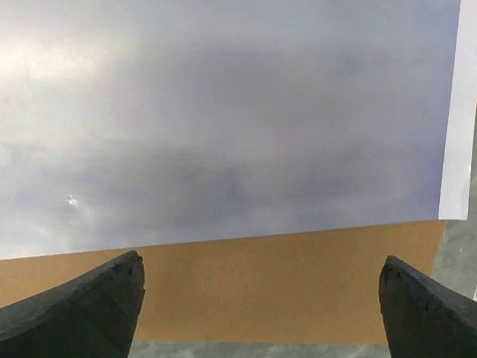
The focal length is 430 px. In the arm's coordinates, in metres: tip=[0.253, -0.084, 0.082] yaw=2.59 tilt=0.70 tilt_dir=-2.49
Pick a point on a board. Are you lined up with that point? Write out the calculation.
Board: pixel (255, 293)
Where the gripper would land if lowered vertically: (226, 215)
Gap right in the image ≈ 0.016 m
Gap up in the image ≈ -0.045 m
Image right, in the arm's axes = (cos(yaw), sin(yaw)) = (cos(2.59), sin(2.59)) = (-0.852, 0.524)
Image up, in the arm's axes = (-sin(yaw), cos(yaw)) = (-0.524, -0.852)
Move = gap right × image right + gap up × image up = 0.016 × (-0.852, 0.524) + (-0.045) × (-0.524, -0.852) = (0.010, 0.047) m
Target = tip + move = (0.253, -0.084) + (0.010, 0.047) = (0.263, -0.037) m
Distance to move = √(0.010² + 0.047²) = 0.048 m
Lined up (within 0.02 m)? 0.048 ≥ 0.02, so no
